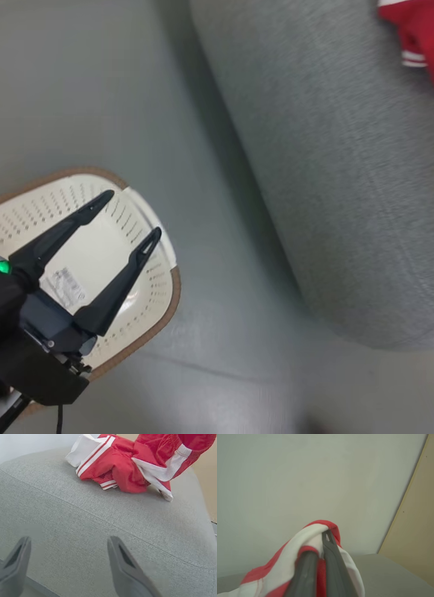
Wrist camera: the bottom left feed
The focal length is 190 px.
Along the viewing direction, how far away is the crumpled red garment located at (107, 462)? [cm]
38.8 cm
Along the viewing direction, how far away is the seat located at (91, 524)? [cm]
36.4 cm
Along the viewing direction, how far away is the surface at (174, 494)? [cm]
53.0 cm
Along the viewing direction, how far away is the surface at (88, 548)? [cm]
36.1 cm
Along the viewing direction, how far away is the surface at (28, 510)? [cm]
37.1 cm
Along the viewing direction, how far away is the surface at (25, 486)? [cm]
37.8 cm
